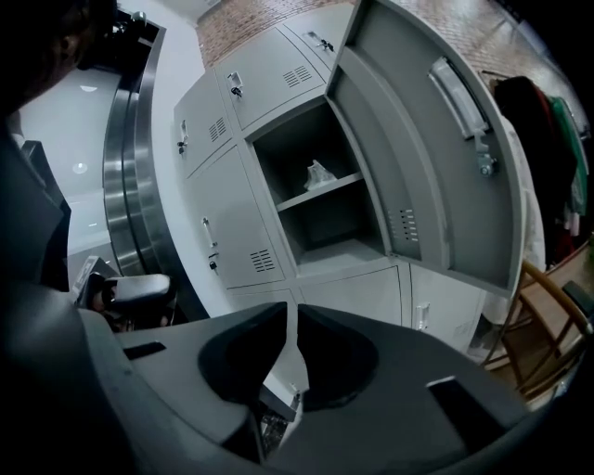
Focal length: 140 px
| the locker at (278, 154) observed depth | 55.5cm |
